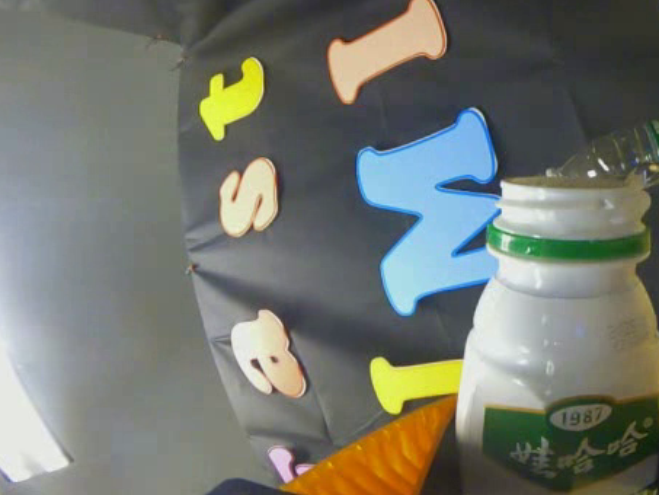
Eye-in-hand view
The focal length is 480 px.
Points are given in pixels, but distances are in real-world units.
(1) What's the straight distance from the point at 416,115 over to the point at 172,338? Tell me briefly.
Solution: About 110.3 centimetres.
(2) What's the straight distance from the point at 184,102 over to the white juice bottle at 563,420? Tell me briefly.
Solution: About 135.1 centimetres.
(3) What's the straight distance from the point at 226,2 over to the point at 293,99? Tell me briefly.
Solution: About 41.9 centimetres.
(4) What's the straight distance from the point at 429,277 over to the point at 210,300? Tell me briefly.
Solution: About 63.4 centimetres.
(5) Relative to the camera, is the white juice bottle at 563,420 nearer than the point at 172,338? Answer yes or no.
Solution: Yes.
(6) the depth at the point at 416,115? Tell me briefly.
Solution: Approximately 78.9 centimetres.
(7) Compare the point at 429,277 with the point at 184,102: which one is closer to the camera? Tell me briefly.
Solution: It looks like the point at 429,277 is nearer.
